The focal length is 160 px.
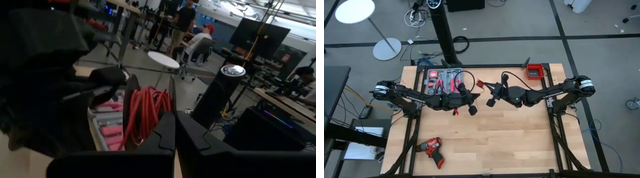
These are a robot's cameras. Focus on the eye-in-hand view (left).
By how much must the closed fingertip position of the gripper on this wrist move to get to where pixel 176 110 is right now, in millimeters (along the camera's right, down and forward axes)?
(0, -5, -7)

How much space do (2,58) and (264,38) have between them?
254.3 cm

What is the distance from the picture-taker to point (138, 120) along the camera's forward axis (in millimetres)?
119

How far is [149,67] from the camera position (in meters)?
3.418

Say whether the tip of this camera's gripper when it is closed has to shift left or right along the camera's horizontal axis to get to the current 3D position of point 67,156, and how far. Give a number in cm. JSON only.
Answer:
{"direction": "left", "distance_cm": 3.0}

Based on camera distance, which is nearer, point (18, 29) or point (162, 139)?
point (162, 139)

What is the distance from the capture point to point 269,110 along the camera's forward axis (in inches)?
78.79

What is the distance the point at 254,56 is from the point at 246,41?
0.844ft

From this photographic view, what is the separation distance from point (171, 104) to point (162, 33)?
421.9 cm

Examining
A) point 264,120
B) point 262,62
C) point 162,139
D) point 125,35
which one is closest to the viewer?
point 162,139

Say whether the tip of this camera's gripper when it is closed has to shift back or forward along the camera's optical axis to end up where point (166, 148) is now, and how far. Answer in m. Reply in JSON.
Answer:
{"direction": "back", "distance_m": 0.050}

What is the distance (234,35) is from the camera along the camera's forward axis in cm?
251.8

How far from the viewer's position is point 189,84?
3.514 m

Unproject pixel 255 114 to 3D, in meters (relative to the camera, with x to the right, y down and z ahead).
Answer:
(1.033, 0.270, 1.715)

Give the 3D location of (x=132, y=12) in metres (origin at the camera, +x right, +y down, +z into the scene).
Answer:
(-0.420, -1.196, 2.497)

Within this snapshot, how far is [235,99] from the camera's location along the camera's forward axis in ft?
8.467

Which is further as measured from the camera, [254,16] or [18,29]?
[254,16]

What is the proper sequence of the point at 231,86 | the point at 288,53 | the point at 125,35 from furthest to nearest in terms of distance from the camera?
the point at 288,53 → the point at 125,35 → the point at 231,86

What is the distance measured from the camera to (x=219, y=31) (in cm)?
482.9

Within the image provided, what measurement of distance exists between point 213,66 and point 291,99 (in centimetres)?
273.5

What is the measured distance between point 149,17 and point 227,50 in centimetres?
233.4

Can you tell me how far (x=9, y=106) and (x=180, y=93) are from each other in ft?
9.197

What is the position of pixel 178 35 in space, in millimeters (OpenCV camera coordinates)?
(463, -1323, 3900)

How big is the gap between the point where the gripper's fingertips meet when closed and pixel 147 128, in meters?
0.022

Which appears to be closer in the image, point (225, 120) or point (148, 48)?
point (225, 120)

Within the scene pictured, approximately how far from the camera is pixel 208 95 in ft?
3.041

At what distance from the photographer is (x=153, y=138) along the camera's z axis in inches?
2.59
